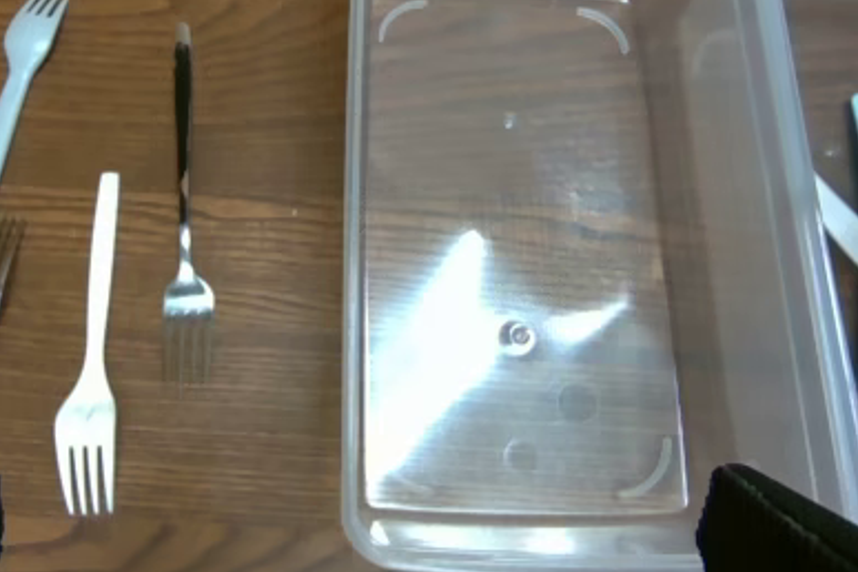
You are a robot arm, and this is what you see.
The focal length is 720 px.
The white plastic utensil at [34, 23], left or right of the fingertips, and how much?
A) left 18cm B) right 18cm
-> A)
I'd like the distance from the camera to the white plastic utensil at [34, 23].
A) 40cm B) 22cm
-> A)
